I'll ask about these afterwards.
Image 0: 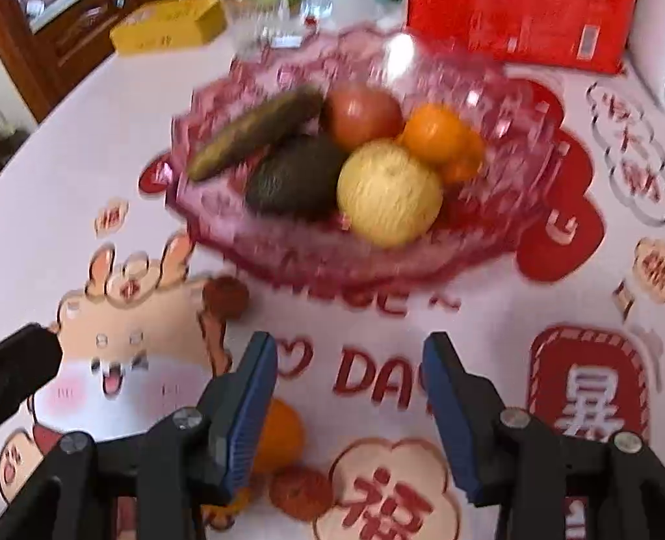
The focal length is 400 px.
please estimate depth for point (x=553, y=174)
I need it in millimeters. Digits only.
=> 209
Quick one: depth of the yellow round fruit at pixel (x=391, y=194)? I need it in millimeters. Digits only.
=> 221
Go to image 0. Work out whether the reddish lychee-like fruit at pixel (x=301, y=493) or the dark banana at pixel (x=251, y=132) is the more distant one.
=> dark banana
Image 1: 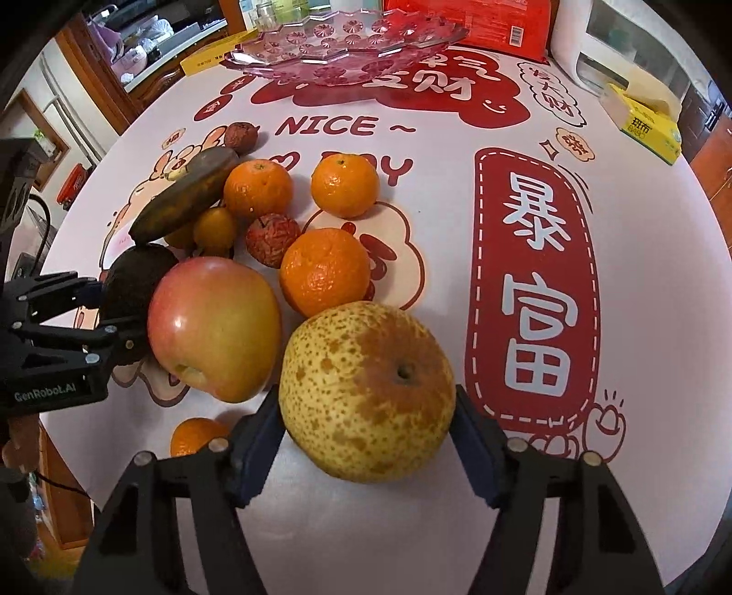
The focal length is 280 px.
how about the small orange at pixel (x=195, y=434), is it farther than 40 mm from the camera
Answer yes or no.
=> Yes.
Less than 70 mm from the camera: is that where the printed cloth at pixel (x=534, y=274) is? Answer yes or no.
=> No.
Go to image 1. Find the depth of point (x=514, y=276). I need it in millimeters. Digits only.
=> 149
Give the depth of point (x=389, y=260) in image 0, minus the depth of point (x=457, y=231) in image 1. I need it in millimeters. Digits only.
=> 64
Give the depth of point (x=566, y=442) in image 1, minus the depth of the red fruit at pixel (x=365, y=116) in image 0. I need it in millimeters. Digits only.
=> -159
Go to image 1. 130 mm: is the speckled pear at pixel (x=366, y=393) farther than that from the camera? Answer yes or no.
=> No.
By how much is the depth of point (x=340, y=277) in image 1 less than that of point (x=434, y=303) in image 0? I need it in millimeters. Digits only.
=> 134
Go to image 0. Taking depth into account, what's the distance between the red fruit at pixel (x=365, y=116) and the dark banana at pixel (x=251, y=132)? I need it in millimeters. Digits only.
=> 93
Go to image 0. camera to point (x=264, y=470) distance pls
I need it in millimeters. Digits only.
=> 190
